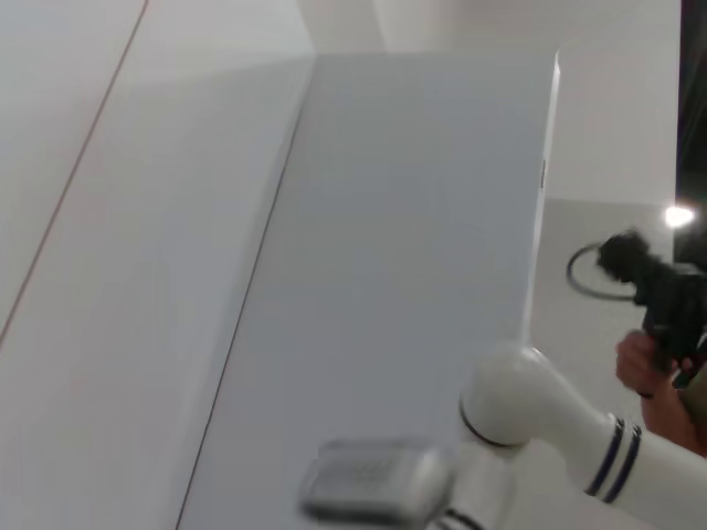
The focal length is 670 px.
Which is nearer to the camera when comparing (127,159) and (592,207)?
(127,159)

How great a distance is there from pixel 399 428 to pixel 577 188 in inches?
55.52

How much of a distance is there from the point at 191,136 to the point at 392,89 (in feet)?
1.230

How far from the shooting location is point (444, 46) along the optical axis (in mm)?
2179

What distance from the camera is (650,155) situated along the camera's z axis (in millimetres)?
2003

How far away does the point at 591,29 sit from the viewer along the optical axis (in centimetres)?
220.3

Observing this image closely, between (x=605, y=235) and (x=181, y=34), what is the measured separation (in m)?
1.535

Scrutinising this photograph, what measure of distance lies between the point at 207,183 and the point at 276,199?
0.190 metres

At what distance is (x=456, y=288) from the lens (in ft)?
2.938

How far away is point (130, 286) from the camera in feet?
2.362

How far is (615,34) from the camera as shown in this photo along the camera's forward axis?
2173 mm

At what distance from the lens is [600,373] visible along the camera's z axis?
183.6cm

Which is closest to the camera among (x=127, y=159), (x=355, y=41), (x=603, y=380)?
(x=127, y=159)

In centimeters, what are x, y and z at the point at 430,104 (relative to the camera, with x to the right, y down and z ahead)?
(12.7, -24.7, 101.7)

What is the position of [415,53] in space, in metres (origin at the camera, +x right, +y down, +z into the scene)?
(0.110, -0.339, 1.068)

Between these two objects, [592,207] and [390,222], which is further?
[592,207]

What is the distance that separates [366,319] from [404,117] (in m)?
0.323

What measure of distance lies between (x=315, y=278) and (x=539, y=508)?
1.122 meters

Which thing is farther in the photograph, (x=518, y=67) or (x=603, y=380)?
(x=603, y=380)

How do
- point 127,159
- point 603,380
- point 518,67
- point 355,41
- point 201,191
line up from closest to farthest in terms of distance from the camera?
point 127,159 → point 201,191 → point 518,67 → point 355,41 → point 603,380

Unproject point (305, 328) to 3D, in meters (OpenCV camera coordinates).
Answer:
(-0.056, 0.084, 0.927)

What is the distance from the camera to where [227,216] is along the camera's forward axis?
895mm

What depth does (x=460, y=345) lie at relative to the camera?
0.867 m
